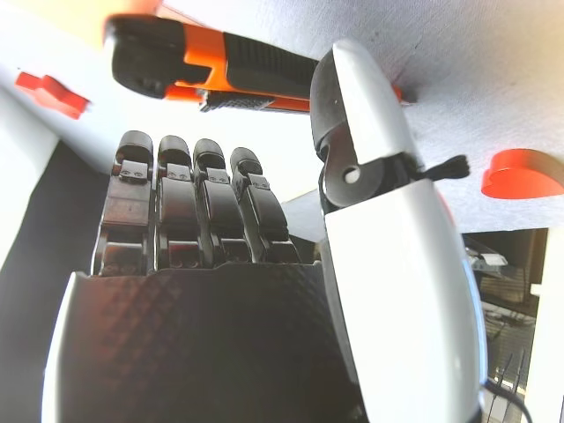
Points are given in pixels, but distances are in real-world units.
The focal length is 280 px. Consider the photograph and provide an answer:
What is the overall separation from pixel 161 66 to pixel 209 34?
1.8cm

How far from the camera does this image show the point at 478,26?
0.117 meters

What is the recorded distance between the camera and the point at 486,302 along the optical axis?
70.06 inches

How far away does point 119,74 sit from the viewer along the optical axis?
0.083 meters

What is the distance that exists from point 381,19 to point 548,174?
0.516ft

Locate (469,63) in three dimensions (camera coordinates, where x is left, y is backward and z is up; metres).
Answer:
(-0.093, -0.135, 0.078)

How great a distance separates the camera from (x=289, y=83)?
0.352 ft

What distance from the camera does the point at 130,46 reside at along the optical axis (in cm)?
7.6

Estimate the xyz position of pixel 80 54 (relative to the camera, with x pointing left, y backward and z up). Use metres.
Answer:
(0.180, -0.235, 0.146)

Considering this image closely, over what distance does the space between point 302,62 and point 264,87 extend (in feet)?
0.064

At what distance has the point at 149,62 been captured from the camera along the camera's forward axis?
0.082 meters

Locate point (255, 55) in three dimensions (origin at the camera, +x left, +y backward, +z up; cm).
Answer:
(1.0, -9.6, 5.7)

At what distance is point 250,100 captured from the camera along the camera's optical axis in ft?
0.364

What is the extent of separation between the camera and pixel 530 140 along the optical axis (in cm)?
17.4

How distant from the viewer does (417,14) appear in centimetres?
12.0
